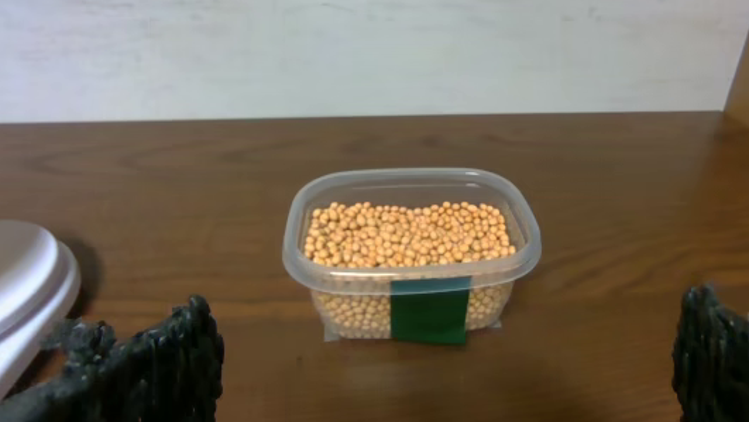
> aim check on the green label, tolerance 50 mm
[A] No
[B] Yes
A
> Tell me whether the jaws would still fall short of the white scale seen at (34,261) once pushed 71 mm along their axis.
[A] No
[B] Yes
B
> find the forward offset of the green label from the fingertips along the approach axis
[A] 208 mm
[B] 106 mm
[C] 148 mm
C
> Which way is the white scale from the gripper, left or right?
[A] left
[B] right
A
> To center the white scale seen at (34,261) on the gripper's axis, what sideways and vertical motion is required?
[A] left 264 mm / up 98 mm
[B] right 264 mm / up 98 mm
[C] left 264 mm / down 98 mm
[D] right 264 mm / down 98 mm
C
